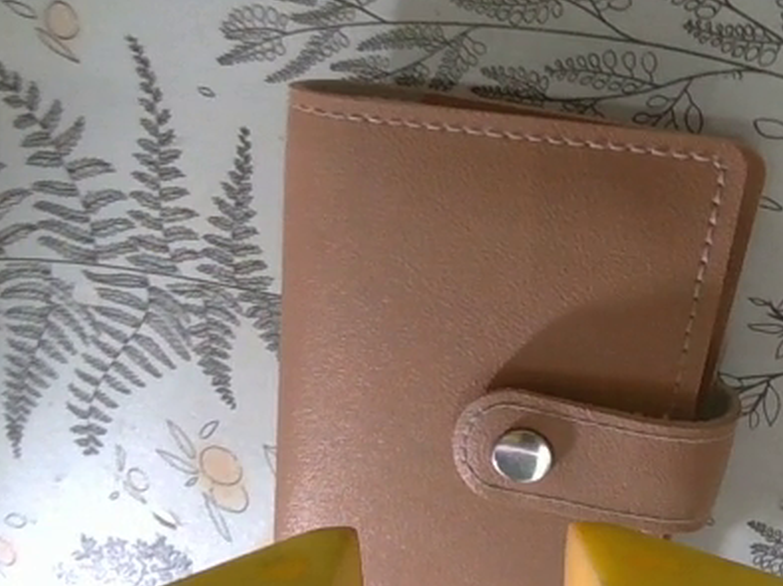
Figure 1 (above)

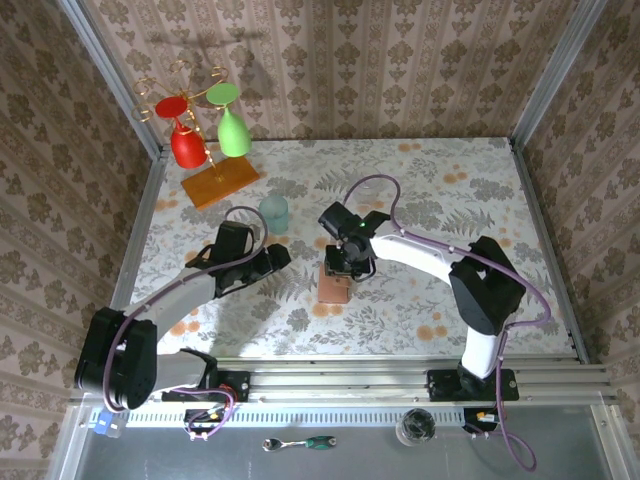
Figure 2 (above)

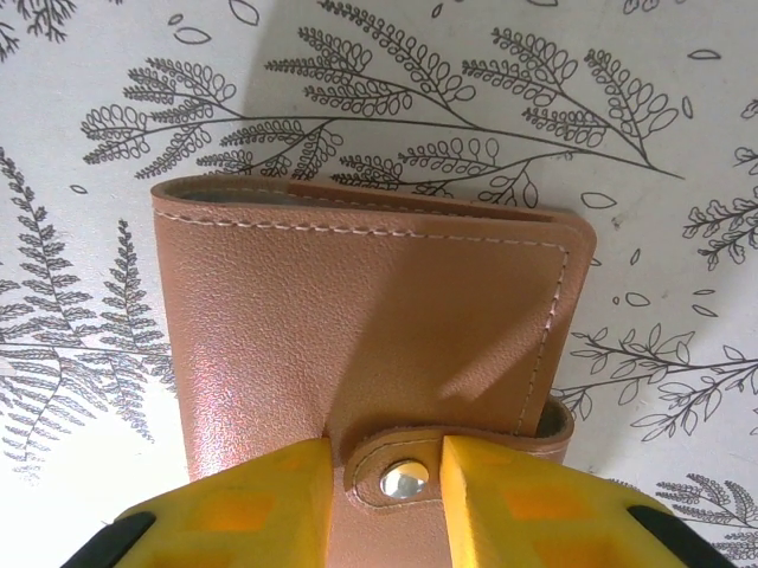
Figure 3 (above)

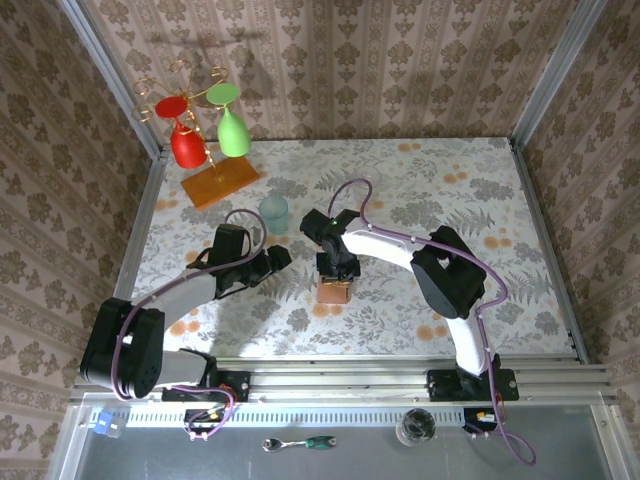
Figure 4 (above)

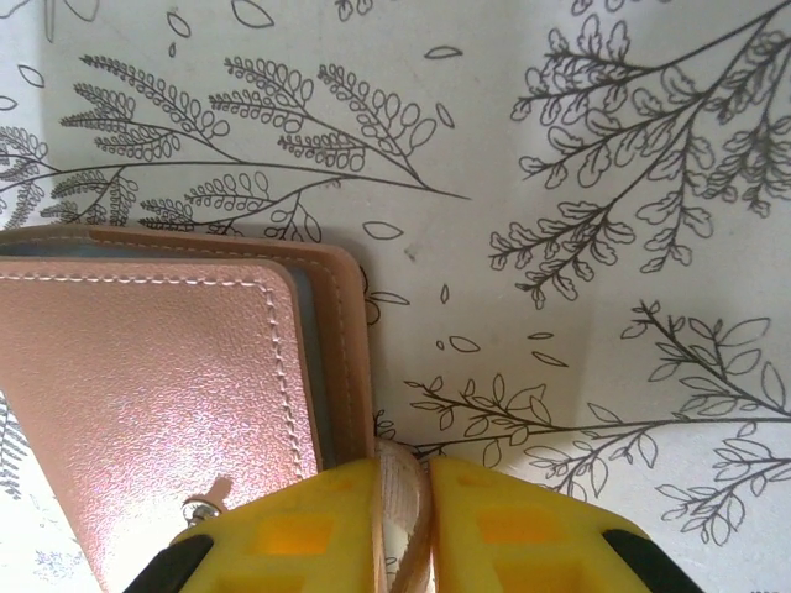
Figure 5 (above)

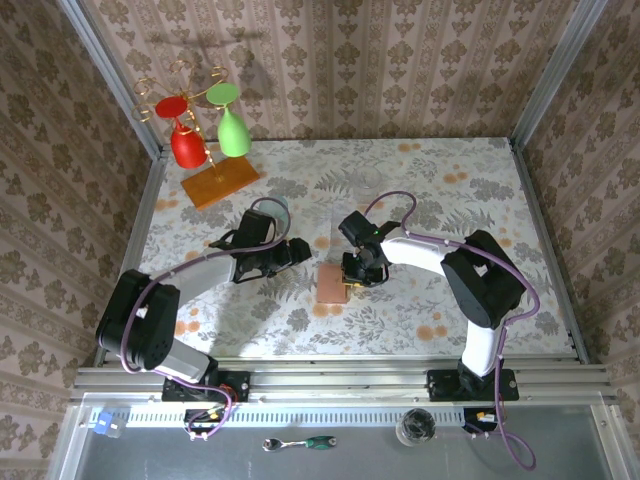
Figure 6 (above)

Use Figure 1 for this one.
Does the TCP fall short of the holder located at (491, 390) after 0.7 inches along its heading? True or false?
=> True
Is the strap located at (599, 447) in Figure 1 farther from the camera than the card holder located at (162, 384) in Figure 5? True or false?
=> True
